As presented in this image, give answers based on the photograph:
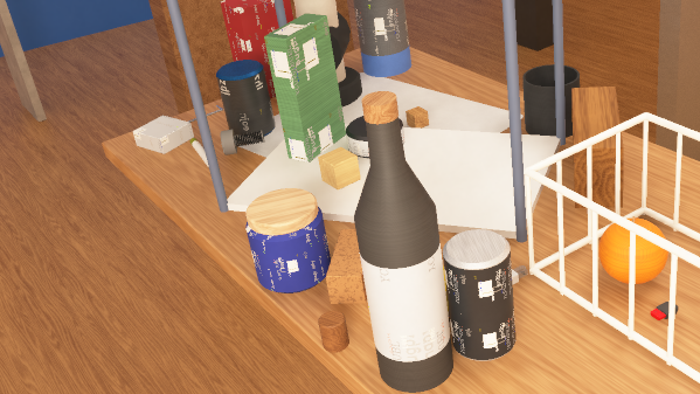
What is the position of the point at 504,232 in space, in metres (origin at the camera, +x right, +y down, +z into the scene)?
(0.188, 0.043, 1.070)

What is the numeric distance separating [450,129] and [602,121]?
0.941 ft

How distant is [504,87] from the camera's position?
4.760 ft

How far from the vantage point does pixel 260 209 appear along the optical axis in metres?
1.026

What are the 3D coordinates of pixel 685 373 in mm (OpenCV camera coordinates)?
(320, 169, 827)

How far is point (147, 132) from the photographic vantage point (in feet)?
4.673

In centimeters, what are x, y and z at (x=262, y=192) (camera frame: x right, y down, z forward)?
(-12.1, -0.7, 123.8)

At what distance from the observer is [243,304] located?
2232mm

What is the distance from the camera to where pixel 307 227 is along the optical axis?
100.9 centimetres

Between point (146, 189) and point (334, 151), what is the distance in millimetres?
311

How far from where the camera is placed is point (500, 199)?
3.712ft

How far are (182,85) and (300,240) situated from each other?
160.0 cm

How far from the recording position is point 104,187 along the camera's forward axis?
2.886m

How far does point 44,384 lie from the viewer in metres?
2.084

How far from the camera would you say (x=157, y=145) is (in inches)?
55.58
